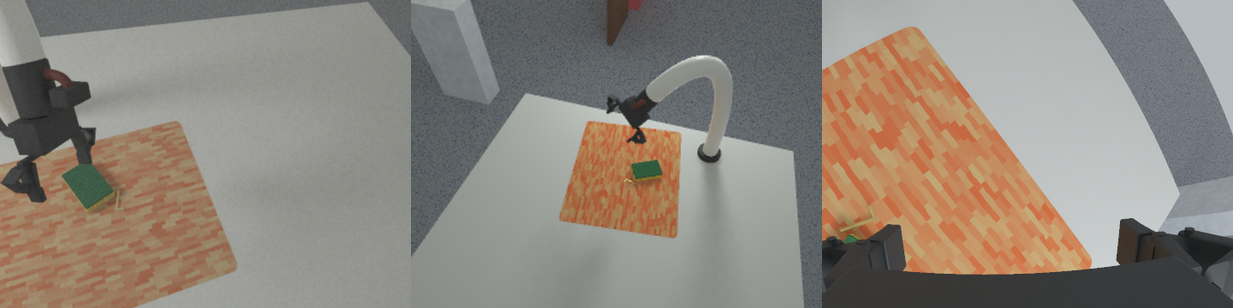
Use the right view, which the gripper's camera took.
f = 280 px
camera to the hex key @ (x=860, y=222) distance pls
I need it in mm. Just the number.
266
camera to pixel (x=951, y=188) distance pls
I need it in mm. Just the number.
337
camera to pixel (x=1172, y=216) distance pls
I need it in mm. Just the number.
1691
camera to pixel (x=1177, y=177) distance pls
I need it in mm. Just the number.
2285
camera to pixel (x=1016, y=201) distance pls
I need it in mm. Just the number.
380
